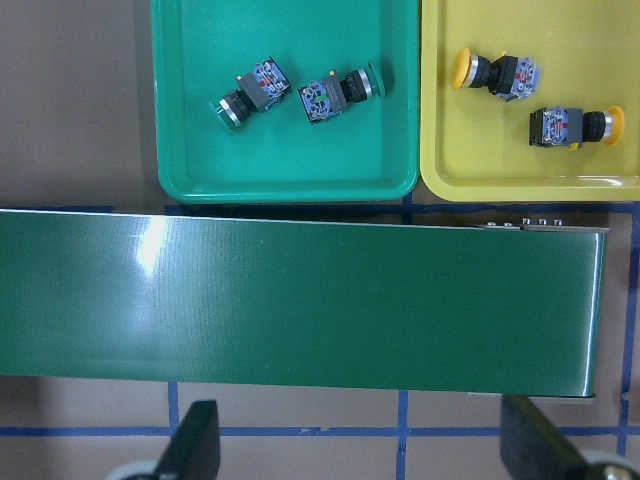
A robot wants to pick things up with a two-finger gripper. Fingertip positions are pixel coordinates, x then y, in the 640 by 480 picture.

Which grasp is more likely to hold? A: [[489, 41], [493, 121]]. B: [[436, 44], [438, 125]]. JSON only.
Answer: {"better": "A", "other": "misses"}

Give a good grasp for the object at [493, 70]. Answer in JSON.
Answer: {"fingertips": [[485, 107], [496, 50]]}

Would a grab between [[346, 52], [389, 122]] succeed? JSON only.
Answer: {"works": true}

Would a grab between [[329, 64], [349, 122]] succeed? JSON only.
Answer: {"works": true}

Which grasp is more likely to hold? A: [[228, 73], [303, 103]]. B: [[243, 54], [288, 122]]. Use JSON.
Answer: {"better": "B", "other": "blocked"}

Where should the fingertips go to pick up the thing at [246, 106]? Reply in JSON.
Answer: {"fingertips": [[237, 72], [270, 122]]}

